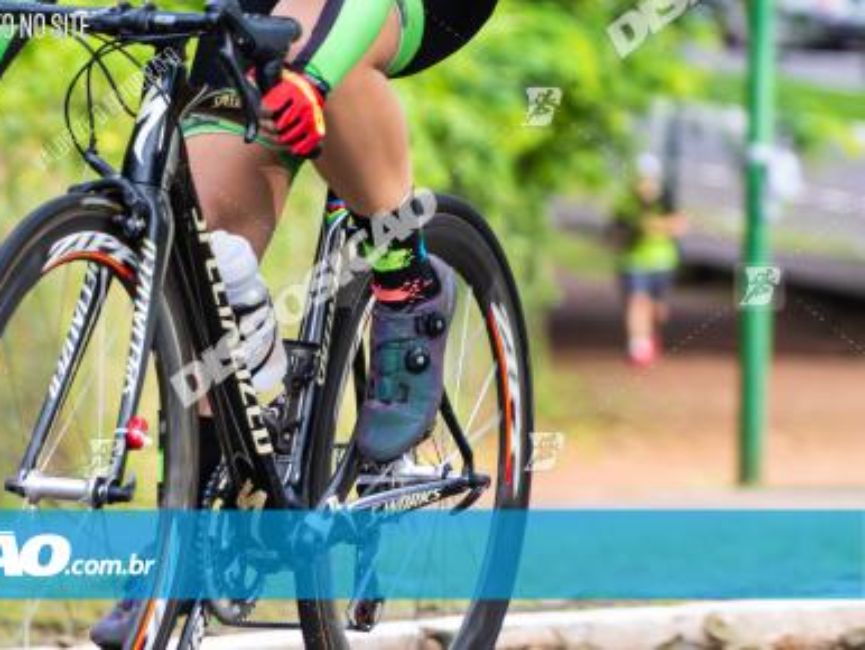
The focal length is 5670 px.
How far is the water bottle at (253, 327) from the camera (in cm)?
1048.0
